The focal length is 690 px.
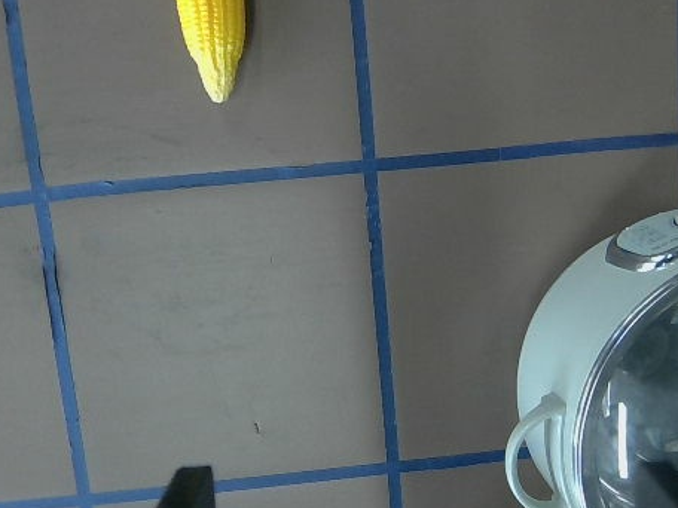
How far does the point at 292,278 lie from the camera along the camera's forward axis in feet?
1.708

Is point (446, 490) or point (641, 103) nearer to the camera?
point (641, 103)

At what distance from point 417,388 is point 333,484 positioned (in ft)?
0.334

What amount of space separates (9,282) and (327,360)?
0.793 feet

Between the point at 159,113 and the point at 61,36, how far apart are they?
85 mm

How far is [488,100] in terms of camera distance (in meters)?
0.500

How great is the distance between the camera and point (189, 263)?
0.517 meters

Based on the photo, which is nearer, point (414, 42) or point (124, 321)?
point (414, 42)

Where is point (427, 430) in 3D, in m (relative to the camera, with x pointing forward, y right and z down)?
(0.544, 0.070, 0.139)

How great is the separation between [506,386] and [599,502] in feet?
0.454

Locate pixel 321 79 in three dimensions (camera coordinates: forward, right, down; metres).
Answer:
(0.496, -0.012, -0.127)

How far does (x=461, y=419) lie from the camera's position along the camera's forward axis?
0.543 metres

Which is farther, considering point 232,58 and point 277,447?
point 277,447

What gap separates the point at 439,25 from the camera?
0.490m

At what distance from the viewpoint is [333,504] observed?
1.816 feet

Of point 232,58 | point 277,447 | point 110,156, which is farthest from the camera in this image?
point 277,447

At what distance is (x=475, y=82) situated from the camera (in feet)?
1.631

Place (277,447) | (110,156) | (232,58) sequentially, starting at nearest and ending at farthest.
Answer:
(232,58)
(110,156)
(277,447)

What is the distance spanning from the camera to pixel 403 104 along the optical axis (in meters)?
0.499

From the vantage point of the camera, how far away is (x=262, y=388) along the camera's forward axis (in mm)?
535

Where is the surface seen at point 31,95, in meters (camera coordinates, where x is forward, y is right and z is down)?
(0.494, -0.218, -0.113)

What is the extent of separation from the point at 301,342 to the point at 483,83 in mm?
237

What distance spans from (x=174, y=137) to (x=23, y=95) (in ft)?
0.358
